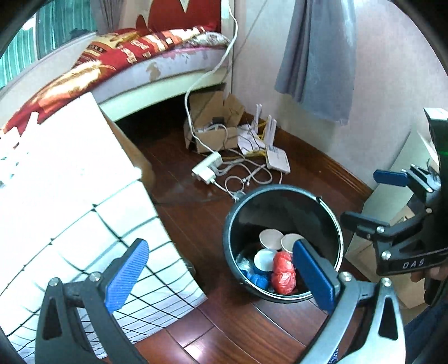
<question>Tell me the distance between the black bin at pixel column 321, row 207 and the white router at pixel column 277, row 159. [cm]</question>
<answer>43.6</answer>
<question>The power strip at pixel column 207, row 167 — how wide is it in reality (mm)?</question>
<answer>92</answer>
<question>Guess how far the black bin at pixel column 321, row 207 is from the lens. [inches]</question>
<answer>12.7</answer>
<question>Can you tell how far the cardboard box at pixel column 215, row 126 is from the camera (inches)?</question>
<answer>29.1</answer>
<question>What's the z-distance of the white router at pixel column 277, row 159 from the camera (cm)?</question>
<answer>72.1</answer>
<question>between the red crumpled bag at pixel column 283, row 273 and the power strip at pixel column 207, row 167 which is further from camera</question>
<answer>power strip</answer>
